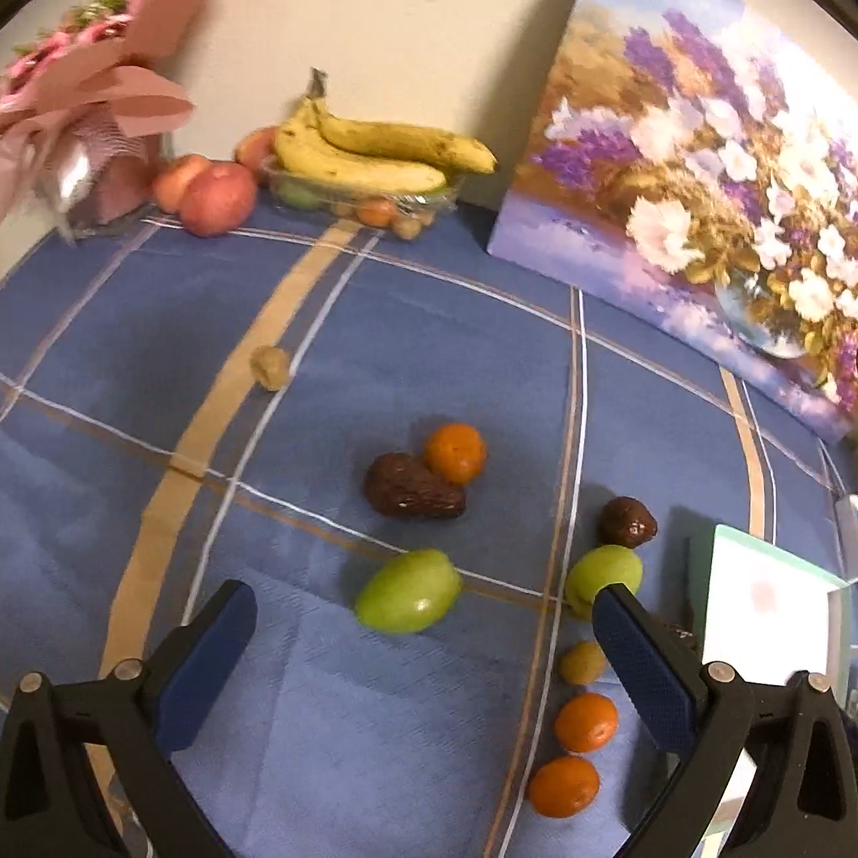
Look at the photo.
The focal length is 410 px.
Prompt: Listing them left to right as the camera sees them, which should I name first, the green fruit at (x=412, y=591) or the flower painting?
Response: the green fruit

Prompt: To slide the flower painting to the nearest side edge of the photo, which way should it move, right or left?
Response: right

Prompt: In which direction, rightward or leftward from the camera, would a sideways sweep of the green fruit at (x=412, y=591) bring it into contact with the small yellow fruit at (x=585, y=662)?
Response: rightward

Prompt: In pixel coordinates where y counts downward from the top row, which of the flower painting or the green fruit at (x=412, y=591) has the larger y value?
Response: the green fruit

Prompt: To hold on to the small yellow fruit at (x=585, y=662) for as long as possible while panning, which way should the camera go, left or right?
Response: right

